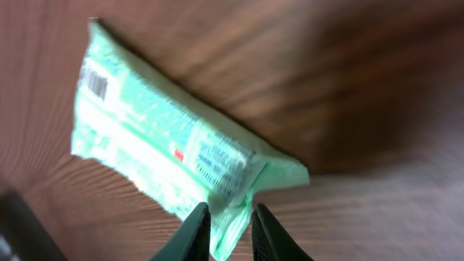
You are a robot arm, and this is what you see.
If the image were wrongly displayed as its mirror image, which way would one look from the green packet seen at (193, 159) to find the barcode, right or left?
Right.

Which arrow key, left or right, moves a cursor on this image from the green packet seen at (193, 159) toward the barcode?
Left.

